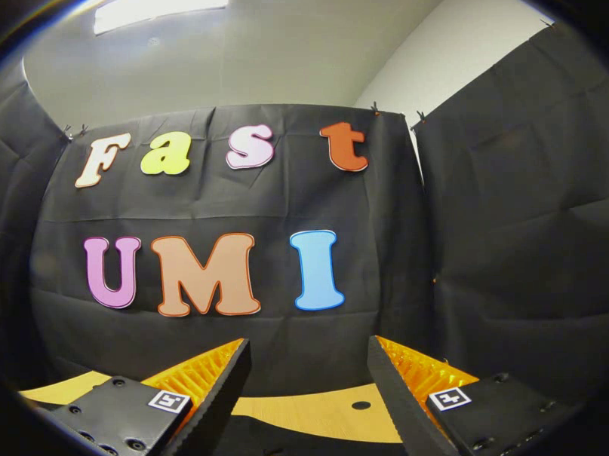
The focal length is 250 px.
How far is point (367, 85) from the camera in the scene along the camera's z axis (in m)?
2.574

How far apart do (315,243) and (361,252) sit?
0.201m

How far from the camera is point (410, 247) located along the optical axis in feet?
3.479

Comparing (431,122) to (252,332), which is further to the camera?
(431,122)

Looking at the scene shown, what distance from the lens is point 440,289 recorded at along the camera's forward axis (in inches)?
39.68

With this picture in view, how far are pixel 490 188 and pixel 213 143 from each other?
1.231m

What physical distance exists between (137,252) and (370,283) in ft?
3.007

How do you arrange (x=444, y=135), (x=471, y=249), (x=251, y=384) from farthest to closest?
(x=444, y=135), (x=471, y=249), (x=251, y=384)

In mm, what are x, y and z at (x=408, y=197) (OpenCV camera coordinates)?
(515, -184, 1156)

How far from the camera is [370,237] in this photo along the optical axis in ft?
3.358

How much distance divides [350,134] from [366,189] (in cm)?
37.3

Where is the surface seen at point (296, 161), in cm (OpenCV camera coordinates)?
(-3.5, -33.4, 106.6)

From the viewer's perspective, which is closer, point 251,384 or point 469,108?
point 251,384

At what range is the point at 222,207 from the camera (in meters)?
0.920

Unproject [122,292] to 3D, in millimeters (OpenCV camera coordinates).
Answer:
(-671, 251, 704)

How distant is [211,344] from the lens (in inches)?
28.51

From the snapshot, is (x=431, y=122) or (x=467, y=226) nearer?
(x=467, y=226)

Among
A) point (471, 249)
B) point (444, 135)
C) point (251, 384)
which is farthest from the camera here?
point (444, 135)

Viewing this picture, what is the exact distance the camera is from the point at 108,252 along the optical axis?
0.738 metres

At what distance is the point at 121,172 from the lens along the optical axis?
874mm

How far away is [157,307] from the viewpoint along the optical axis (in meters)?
0.726

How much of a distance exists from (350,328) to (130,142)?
1394 millimetres

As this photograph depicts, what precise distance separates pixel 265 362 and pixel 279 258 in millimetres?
436
